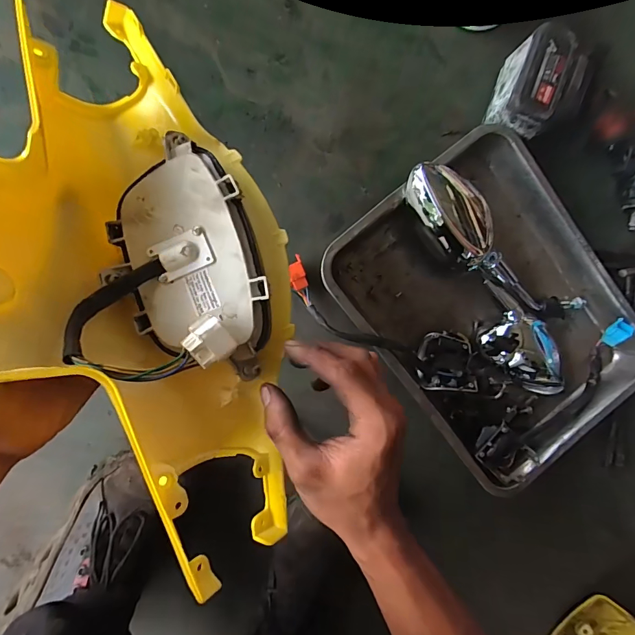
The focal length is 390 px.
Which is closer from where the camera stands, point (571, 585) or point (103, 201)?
point (103, 201)

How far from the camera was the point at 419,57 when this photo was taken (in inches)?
19.27

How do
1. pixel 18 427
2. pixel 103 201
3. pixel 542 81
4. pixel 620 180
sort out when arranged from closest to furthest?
pixel 18 427 < pixel 103 201 < pixel 542 81 < pixel 620 180

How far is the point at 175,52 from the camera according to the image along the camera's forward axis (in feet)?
1.458

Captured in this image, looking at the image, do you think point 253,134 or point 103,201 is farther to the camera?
point 253,134

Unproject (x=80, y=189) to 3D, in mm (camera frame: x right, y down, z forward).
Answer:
(-170, -92, 276)

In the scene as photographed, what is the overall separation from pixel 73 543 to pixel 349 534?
336mm

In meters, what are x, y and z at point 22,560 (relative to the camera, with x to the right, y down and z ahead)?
(-0.348, 0.287, 0.455)

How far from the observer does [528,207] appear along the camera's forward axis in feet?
1.626

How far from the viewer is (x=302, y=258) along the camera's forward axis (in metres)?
0.478

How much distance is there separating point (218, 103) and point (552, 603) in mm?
810

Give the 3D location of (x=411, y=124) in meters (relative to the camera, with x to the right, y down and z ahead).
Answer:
(0.120, -0.246, 0.490)

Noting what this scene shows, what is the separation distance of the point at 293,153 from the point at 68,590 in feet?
1.733

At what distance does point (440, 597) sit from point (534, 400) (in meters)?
0.344

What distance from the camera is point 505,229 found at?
0.518 metres

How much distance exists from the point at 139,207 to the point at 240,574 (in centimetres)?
47.9

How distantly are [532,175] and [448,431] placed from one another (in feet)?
1.077

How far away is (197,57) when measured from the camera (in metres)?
0.451

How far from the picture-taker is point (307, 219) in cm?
48.3

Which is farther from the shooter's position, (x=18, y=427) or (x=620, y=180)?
(x=620, y=180)

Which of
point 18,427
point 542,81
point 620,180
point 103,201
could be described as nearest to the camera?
point 18,427

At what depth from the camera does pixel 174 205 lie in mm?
273

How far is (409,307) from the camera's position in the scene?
507 mm
